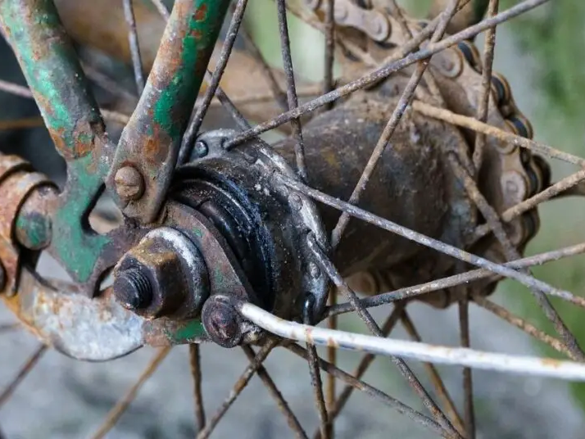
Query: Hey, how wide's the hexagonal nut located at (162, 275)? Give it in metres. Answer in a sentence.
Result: Measured across, the hexagonal nut located at (162, 275) comes to 0.020 metres.
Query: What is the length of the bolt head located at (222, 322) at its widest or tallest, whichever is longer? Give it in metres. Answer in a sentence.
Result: The actual length of the bolt head located at (222, 322) is close to 0.012 metres.
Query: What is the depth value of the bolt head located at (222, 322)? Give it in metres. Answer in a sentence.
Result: From the viewpoint of this photo, the bolt head located at (222, 322) is 0.291 metres away.
